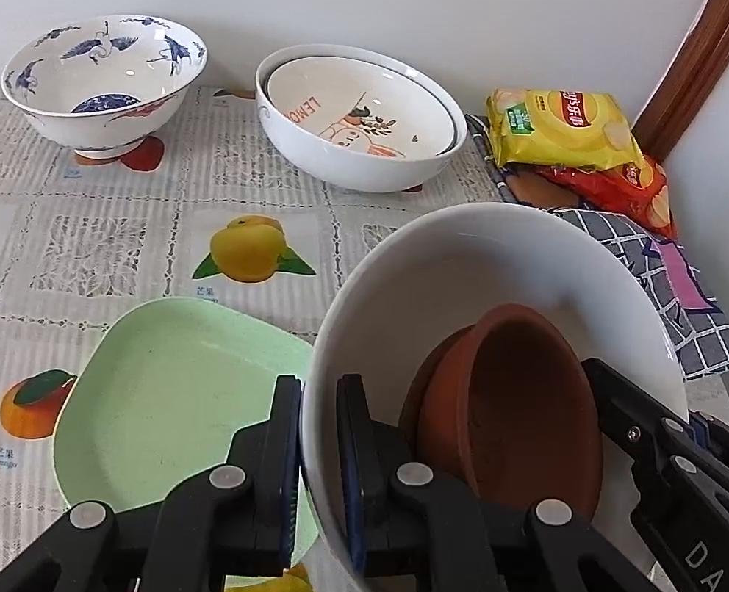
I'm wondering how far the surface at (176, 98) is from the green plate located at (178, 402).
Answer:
It's about 22.6 centimetres.
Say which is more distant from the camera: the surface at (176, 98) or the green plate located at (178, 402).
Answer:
The surface at (176, 98) is the farther one.
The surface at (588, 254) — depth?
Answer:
Maybe 13.5 centimetres.
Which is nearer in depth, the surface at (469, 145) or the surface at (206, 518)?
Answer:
The surface at (206, 518) is nearer the lens.
